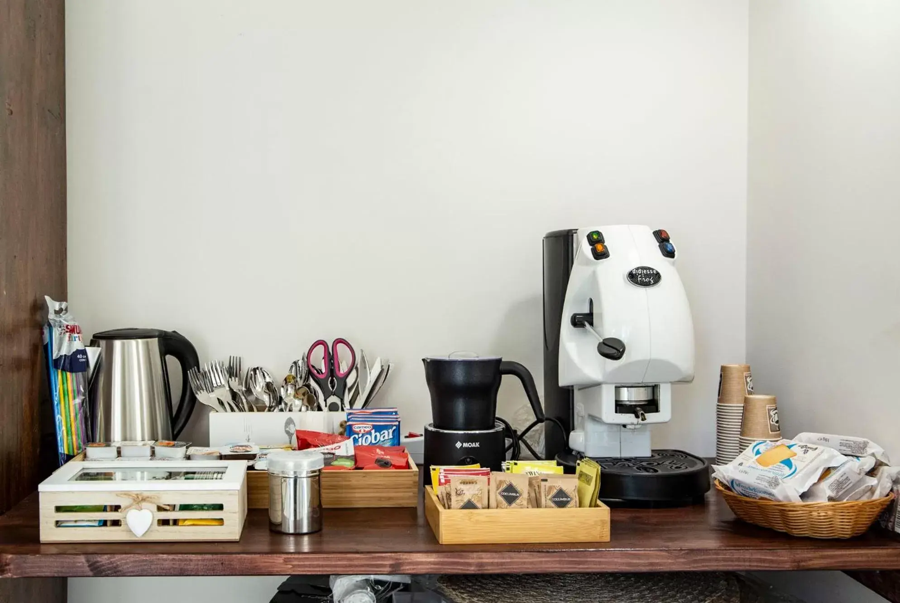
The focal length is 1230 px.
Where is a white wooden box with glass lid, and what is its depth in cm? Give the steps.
Pixel: (144, 500)
Edges: (40, 504), (245, 497)
Span in pixels = √((245 - 40)² + (504 - 497)²) = 205 px
Actual span ≈ 26.4 cm
Distance = focal length · actual span / span in pixels = 1230 · 26.4 / 205 = 158.4 cm
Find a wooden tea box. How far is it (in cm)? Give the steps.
Pixel: (515, 524)
Edges: (428, 522), (608, 526)
Span in pixels = √((608 - 428)² + (526 - 522)²) = 180 px
Actual span ≈ 23.1 cm
Distance = focal length · actual span / span in pixels = 1230 · 23.1 / 180 = 157.8 cm
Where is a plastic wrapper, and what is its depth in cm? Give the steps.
Pixel: (67, 378)
Edges: (59, 303), (74, 454)
Span in pixels = √((74 - 59)² + (454 - 303)²) = 152 px
Actual span ≈ 23.3 cm
Distance = focal length · actual span / span in pixels = 1230 · 23.3 / 152 = 188.5 cm
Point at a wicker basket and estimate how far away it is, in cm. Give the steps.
Pixel: (807, 514)
Edges: (728, 505), (874, 519)
Span in pixels = √((874 - 728)² + (519 - 505)²) = 147 px
Actual span ≈ 18.7 cm
Distance = focal length · actual span / span in pixels = 1230 · 18.7 / 147 = 156.5 cm
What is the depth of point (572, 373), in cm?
182.0
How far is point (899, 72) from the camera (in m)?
1.672
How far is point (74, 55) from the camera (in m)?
2.084
